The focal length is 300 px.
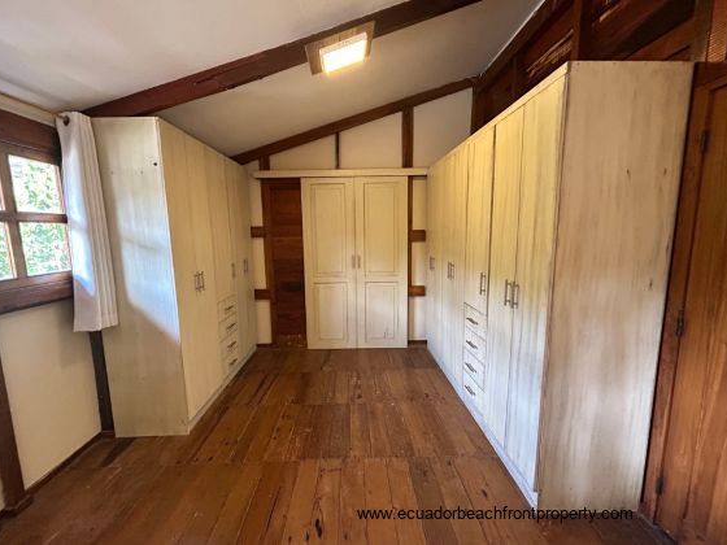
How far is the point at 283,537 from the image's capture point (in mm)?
1461

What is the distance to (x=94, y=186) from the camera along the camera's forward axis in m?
1.90

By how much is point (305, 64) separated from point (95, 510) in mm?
2985

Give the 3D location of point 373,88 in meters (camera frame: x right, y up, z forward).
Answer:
(0.09, 1.74, 2.86)

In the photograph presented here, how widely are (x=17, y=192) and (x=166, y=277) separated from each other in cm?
85

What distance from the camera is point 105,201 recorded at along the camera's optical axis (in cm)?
198

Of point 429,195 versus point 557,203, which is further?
point 429,195

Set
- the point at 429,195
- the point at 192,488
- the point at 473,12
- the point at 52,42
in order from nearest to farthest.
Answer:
the point at 52,42 < the point at 192,488 < the point at 473,12 < the point at 429,195

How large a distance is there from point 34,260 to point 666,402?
11.3 ft

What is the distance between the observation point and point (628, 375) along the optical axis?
1504 millimetres

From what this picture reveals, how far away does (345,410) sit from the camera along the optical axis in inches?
97.8

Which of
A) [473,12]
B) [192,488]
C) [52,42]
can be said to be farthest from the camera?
[473,12]

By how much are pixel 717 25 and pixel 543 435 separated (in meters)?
1.88

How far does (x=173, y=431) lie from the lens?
2.21 m

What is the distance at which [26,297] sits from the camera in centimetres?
164

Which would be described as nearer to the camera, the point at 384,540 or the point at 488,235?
the point at 384,540

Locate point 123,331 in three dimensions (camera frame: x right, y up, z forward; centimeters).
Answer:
(-169, -42, 209)

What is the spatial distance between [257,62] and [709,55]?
2.17 meters

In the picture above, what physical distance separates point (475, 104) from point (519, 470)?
3.45 metres

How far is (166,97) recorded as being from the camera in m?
1.89

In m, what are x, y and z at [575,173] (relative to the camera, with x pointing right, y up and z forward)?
(0.94, 0.44, 1.37)

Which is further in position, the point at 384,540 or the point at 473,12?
the point at 473,12

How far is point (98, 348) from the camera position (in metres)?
2.11
